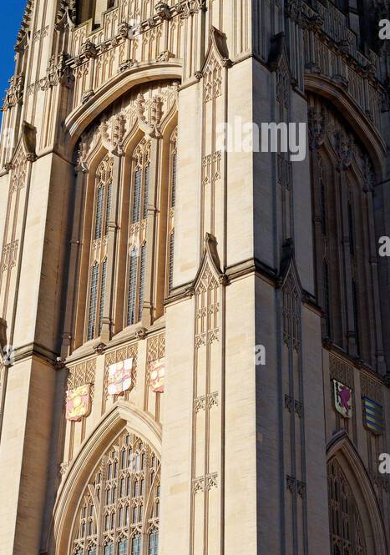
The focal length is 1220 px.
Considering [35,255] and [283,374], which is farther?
[35,255]

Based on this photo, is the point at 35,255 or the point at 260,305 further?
the point at 35,255

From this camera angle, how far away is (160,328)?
3376 cm

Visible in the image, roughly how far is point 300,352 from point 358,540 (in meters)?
5.80

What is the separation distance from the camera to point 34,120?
135ft

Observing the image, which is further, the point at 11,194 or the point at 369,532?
the point at 11,194

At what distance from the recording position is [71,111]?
40.7 meters

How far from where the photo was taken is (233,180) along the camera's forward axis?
32514 mm

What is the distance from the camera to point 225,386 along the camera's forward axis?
2968cm

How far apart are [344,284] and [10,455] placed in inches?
435

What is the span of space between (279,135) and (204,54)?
3779 mm

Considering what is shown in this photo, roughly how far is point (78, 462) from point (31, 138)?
466 inches

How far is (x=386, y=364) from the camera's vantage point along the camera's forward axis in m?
37.0

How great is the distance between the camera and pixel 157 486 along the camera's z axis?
32.0 meters

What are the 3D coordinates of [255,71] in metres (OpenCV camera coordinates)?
(1.71, -5.82, 34.03)

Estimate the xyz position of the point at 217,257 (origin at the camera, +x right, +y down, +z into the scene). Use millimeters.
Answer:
(586, -523, 31703)

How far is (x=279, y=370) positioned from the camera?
30046 millimetres

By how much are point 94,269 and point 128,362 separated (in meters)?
4.69

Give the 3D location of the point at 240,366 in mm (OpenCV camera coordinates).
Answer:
(1114, 2148, 29618)

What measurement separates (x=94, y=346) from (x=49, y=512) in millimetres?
4772

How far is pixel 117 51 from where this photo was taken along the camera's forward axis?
132 ft
